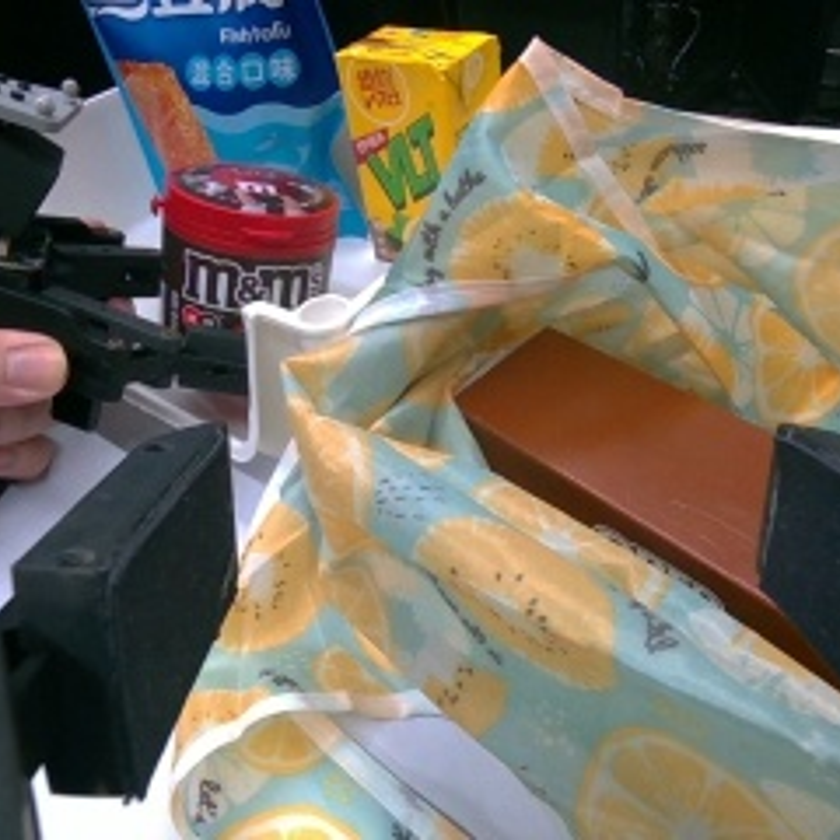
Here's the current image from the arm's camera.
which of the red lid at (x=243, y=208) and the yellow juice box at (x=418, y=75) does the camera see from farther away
yellow juice box
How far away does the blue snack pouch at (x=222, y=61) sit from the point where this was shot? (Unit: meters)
0.364
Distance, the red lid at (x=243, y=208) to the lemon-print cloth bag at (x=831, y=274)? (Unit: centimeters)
19.4
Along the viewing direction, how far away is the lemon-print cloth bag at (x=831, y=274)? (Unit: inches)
9.0
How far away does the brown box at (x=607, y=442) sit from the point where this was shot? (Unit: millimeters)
213
